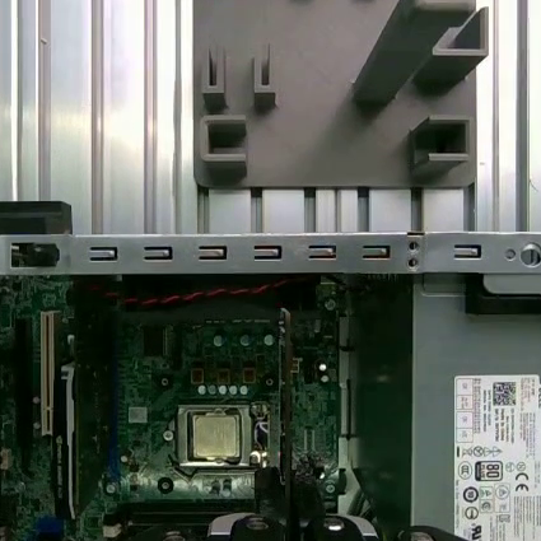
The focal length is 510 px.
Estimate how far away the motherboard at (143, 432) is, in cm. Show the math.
Real span ≈ 24.2 cm
Edges: (1, 430), (339, 435)
Apparent span = √((339 - 1)² + (435 - 430)²) = 338 px
Depth = focal length · real span / apparent span = 510 · 24.2 / 338 = 36.5 cm
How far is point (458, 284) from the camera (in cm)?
21.7
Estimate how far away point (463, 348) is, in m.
0.219
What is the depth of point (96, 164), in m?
0.371
